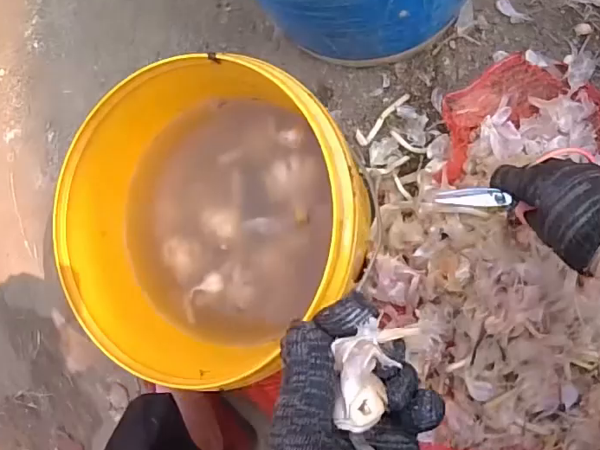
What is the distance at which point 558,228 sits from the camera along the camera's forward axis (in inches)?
15.29

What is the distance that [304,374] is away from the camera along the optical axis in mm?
242

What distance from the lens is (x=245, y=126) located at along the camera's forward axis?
1.670 feet

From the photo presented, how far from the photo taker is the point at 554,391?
516 millimetres

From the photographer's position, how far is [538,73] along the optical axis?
567 mm

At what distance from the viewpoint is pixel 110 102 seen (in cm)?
43.0

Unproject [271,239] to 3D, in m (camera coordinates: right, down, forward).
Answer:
(-0.027, 0.014, 0.510)

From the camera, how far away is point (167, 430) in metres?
0.45

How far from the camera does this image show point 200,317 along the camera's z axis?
1.721 ft

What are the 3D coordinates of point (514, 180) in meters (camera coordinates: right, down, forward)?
(0.175, -0.039, 0.417)

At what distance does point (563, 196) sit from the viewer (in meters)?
0.39
